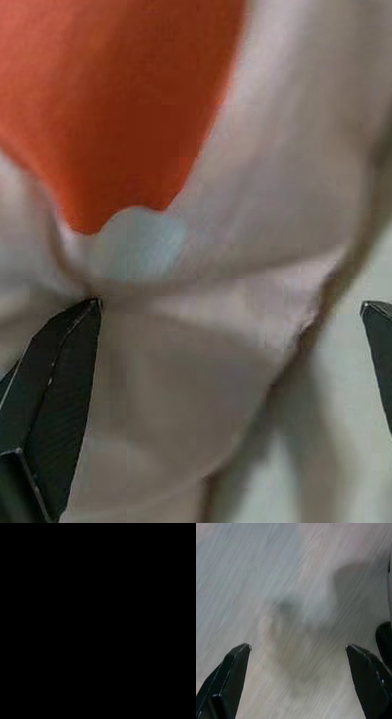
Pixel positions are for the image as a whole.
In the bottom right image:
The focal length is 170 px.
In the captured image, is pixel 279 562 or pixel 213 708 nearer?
pixel 213 708

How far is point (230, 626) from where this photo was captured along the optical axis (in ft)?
1.586

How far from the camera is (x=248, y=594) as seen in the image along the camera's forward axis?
483mm

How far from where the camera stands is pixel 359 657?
9.6cm

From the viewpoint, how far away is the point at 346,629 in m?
0.441

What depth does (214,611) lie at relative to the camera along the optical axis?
49.5 centimetres

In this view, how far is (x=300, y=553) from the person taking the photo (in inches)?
18.62

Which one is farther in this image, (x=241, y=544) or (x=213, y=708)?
(x=241, y=544)

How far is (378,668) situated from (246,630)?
434mm

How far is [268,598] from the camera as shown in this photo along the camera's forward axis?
476mm

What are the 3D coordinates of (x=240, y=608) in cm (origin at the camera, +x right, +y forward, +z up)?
(-15.9, 48.4, 3.6)

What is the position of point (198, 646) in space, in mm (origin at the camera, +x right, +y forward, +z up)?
(-291, 495, -78)

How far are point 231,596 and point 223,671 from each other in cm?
45.2

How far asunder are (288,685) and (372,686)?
15.52 inches

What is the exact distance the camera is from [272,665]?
0.458 metres

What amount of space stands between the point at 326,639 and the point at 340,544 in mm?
258

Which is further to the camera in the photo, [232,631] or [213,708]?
[232,631]
